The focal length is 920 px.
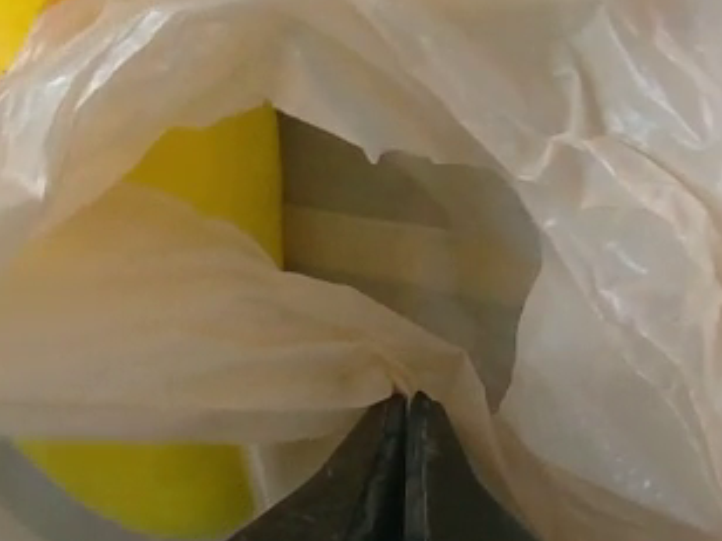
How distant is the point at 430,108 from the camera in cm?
15.0

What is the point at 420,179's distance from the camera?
167 mm

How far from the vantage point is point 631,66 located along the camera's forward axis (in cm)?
13.8

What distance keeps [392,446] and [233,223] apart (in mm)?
54

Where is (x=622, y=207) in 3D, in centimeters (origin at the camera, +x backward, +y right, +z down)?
(-13.8, 4.0, -1.0)

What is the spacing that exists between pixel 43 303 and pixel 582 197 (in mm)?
83

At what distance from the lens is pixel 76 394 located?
0.142 metres

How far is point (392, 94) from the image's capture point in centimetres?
14.9

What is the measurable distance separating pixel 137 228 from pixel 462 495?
7.3 centimetres

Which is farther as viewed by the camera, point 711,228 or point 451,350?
point 451,350

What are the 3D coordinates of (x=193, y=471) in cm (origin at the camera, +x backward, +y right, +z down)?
(-16.0, -2.8, 3.5)

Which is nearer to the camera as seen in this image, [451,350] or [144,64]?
[144,64]

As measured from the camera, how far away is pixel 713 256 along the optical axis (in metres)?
0.132

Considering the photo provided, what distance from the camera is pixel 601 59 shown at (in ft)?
0.460

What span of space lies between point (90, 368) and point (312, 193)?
0.057m

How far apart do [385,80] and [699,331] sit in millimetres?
62

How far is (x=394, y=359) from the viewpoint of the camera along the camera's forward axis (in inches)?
5.97

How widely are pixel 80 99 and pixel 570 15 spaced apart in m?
0.072

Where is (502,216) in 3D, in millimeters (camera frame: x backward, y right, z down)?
(-158, 25, -9)

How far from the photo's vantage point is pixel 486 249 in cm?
16.0
